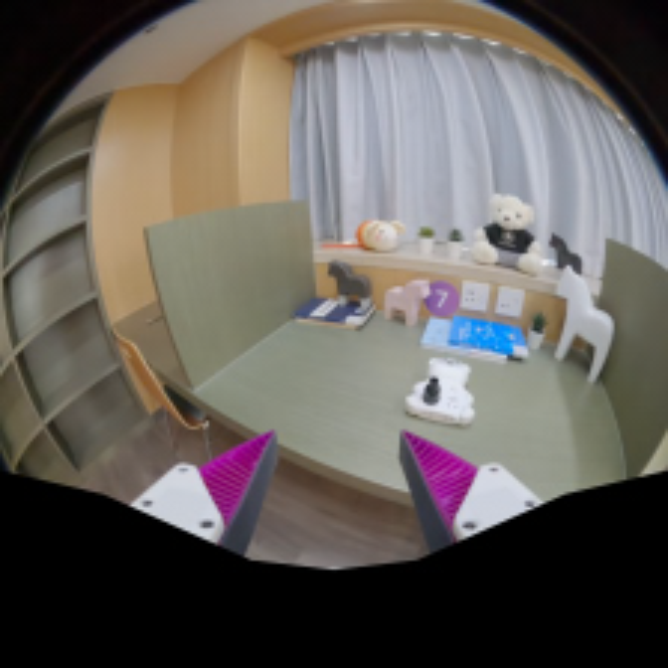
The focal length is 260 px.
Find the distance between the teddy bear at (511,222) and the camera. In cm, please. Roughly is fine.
Around 59 cm.
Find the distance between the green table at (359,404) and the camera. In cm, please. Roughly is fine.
Around 50 cm.
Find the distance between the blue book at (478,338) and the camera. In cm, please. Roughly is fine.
Around 63 cm.
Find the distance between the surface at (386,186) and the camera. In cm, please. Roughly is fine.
Around 102 cm.
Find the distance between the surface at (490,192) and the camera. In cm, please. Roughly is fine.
Around 83 cm.
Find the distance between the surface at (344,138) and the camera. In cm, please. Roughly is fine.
Around 95 cm.
